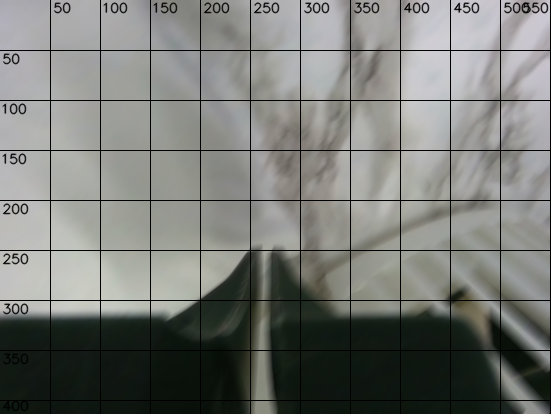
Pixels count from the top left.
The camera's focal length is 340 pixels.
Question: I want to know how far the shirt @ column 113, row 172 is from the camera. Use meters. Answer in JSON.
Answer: {"result_m": 0.143}

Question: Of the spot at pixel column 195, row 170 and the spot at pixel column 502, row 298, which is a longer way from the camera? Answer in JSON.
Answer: {"result": "spot at pixel column 502, row 298"}

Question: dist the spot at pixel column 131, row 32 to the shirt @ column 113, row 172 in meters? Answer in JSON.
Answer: {"result_m": 0.057}

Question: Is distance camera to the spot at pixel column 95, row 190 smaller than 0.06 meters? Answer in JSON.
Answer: {"result": false}

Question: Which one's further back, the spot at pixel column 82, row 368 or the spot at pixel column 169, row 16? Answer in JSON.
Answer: {"result": "spot at pixel column 169, row 16"}

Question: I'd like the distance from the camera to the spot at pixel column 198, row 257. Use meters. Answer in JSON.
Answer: {"result_m": 0.186}

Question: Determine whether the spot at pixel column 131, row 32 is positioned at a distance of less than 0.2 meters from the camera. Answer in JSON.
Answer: {"result": true}

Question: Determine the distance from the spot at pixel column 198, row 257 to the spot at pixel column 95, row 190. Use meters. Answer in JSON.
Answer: {"result_m": 0.065}

